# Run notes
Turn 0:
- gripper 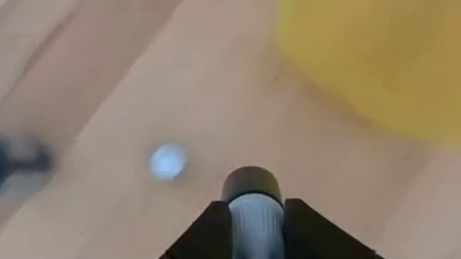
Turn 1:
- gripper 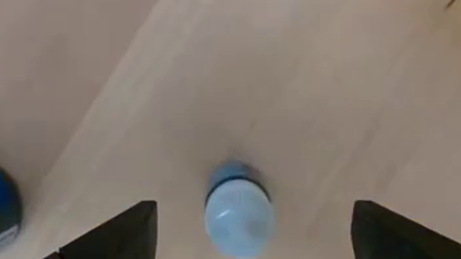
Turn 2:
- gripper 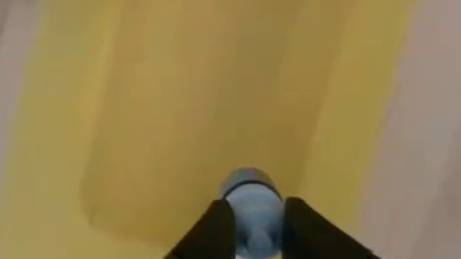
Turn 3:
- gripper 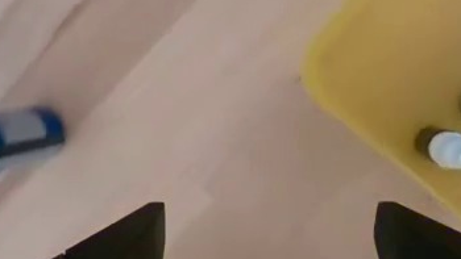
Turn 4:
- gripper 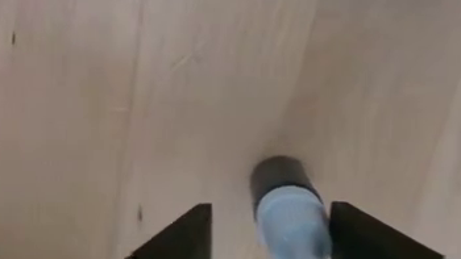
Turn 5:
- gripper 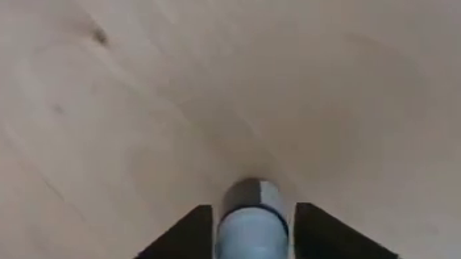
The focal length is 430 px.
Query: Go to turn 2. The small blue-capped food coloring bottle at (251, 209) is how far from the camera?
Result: Its depth is about 103 millimetres.
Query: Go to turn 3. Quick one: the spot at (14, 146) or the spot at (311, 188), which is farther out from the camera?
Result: I'd go with the spot at (311, 188).
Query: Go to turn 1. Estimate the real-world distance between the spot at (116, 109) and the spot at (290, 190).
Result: The distance is about 58 millimetres.
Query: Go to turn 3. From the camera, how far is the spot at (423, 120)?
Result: Looks like 239 millimetres.
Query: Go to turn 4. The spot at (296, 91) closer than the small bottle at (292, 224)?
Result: no
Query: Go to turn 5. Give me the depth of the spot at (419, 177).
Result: 122 millimetres or so.
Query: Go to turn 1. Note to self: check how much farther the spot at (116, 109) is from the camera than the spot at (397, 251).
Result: The gap is 43 millimetres.
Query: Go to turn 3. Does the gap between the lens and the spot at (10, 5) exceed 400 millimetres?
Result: no
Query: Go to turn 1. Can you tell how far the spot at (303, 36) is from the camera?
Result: 126 millimetres or so.
